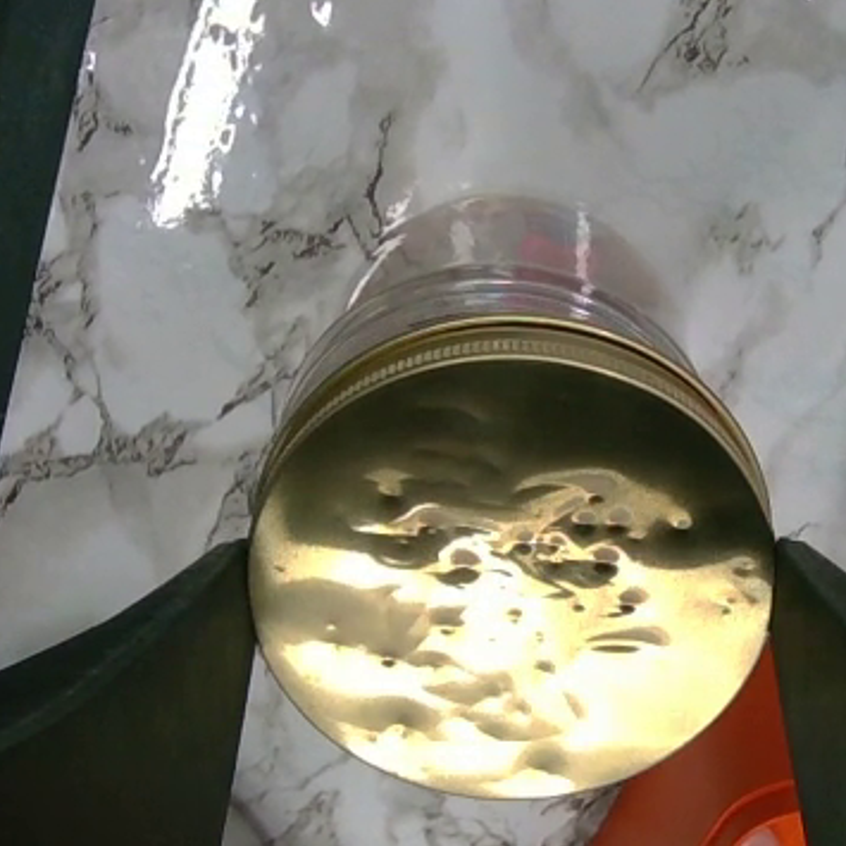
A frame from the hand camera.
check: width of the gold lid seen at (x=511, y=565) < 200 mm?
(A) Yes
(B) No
A

